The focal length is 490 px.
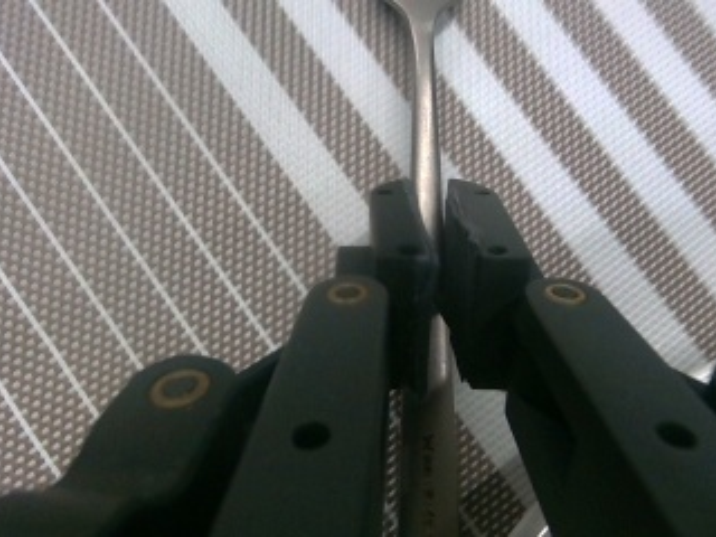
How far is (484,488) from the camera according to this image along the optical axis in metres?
0.104

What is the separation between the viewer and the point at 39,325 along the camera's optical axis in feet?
0.353

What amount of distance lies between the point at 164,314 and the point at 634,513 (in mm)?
94

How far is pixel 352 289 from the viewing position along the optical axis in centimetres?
8.0

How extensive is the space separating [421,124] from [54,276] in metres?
0.087

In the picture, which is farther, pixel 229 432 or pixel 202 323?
pixel 202 323

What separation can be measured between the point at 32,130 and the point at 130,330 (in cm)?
5.0

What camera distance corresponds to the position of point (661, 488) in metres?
0.045

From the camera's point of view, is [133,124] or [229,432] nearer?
[229,432]

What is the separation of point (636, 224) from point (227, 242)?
9.7 cm

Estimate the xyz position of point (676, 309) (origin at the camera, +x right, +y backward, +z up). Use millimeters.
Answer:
(77, -110, -10)

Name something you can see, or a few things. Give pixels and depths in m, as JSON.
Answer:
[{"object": "fork", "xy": [428, 110], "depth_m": 0.112}, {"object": "striped mat", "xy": [146, 168], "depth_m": 0.112}]

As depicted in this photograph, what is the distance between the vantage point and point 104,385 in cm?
10.6

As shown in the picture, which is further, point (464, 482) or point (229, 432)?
point (464, 482)

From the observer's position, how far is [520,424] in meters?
0.079

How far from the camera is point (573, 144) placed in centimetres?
11.5

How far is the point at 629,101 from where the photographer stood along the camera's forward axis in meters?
0.116

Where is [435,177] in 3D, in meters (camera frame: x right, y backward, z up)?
(0.017, -0.105, 0.020)
